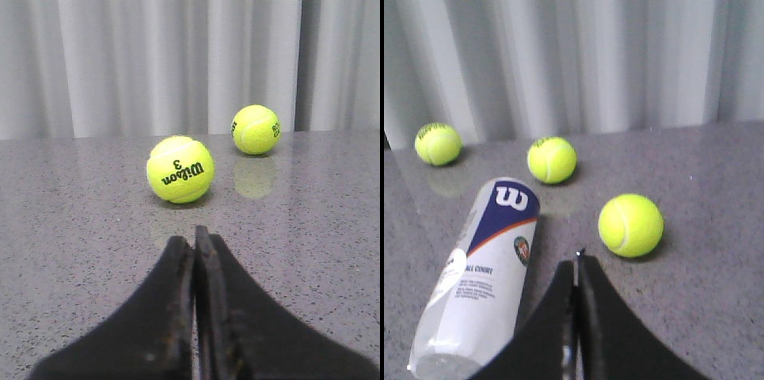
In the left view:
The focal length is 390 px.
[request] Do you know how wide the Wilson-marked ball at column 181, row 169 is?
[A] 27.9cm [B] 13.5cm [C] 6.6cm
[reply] [C]
